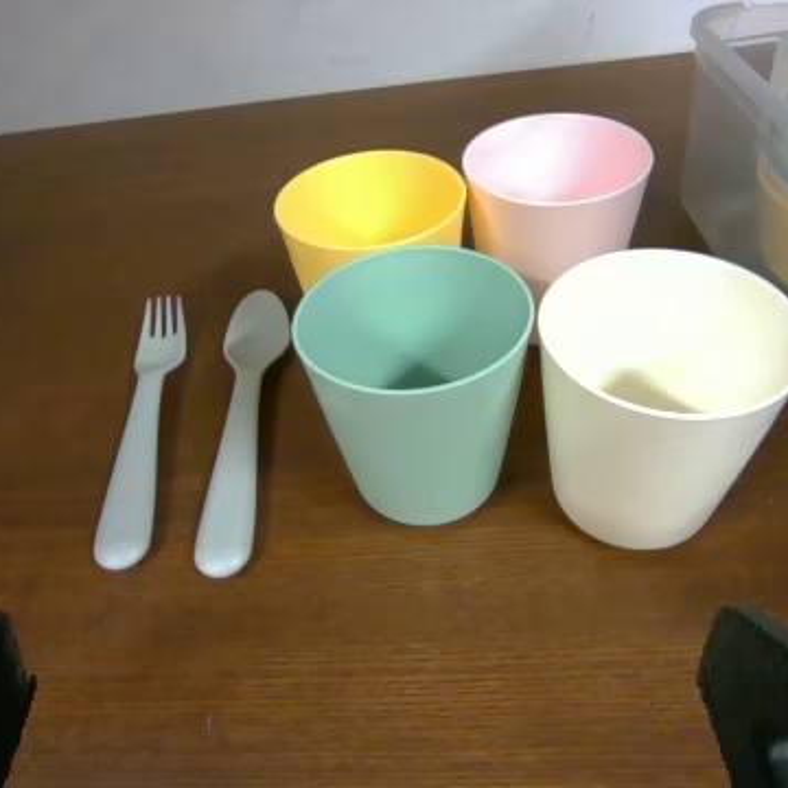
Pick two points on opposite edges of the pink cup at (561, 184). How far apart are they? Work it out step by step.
Actual span ≈ 8.0 cm
Edges: (476, 238), (641, 134)
Span in pixels = √((641 − 476)² + (238 − 134)²) = 195 px
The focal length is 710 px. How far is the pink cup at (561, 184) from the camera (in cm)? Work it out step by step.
Distance from the camera = focal length × actual span / span in pixels = 710 × 8.0 / 195 = 29.1 cm
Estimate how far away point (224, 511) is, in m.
0.28
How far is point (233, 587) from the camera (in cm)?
26.5
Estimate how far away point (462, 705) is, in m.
0.22
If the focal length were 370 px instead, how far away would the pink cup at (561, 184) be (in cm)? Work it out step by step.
Distance from the camera = focal length × actual span / span in pixels = 370 × 8.0 / 195 = 15.2 cm
